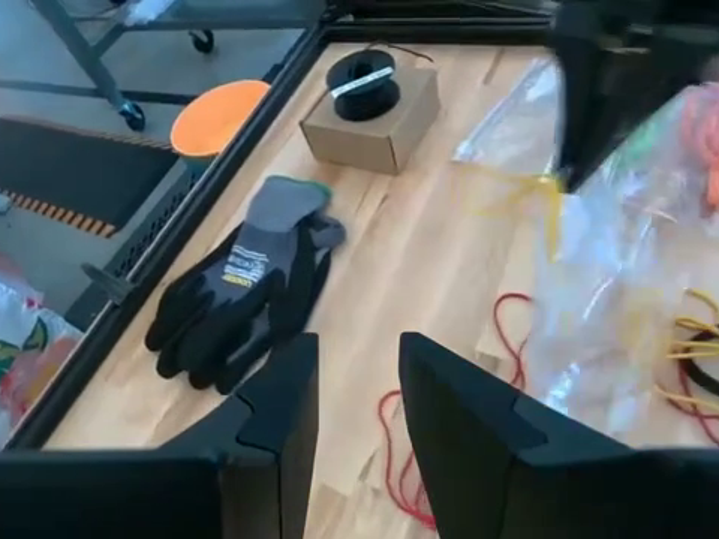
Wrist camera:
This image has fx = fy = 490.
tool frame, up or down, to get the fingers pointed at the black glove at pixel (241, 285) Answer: down
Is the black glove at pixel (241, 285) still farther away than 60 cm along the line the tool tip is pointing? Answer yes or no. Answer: No.
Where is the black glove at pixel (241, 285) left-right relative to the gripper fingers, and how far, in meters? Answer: left by 0.083
